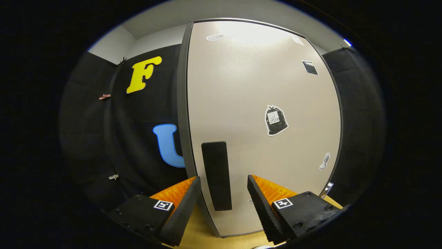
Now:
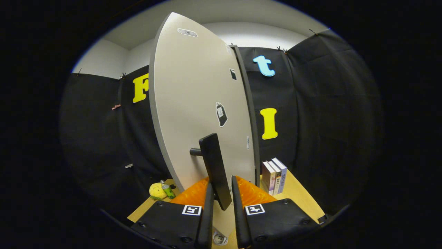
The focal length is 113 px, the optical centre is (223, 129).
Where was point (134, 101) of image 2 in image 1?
[128, 91]
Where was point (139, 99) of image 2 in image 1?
[135, 88]
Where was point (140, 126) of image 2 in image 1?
[130, 126]
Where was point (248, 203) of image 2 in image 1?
on the gripper
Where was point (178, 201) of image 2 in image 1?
on the gripper
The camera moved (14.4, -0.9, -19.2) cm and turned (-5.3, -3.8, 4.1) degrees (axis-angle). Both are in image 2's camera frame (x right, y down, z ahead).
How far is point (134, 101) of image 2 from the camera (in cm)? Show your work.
Same point in image 1: (128, 91)
Lens distortion: too large to triangulate
Depth ≈ 76.3 cm
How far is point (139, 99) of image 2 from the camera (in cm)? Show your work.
Same point in image 1: (135, 88)
Lens distortion: too large to triangulate
Depth ≈ 76.5 cm
